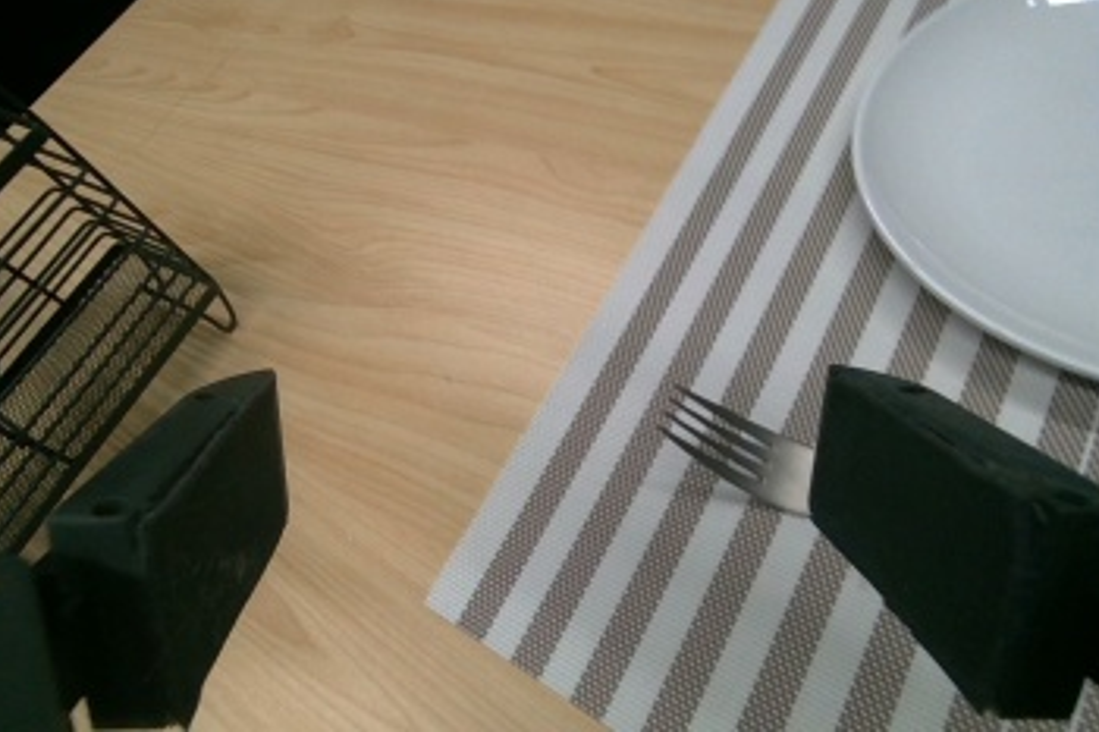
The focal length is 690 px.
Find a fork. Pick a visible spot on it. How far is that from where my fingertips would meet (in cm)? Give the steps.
Where the fingertips would meet: pixel (545, 394), depth ≈ 11.2 cm
Fork: pixel (755, 457), depth ≈ 23.0 cm
Ahead = object depth - fingertip depth = 23.0 - 11.2 = 11.8 cm
Right of the fingertips ≈ 8.0 cm
Down from the fingertips ≈ 2.8 cm
Distance = sqrt(ahead^2 + right^2 + down^2) = sqrt(11.8^2 + 8.0^2 + 2.8^2) = 14.5 cm
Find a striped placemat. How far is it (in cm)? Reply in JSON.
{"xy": [670, 598], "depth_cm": 21.8}
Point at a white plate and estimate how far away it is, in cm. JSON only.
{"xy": [1009, 114], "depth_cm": 26.1}
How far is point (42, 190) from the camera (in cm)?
45.3
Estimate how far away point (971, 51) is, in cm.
27.3
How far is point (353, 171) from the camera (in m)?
0.37
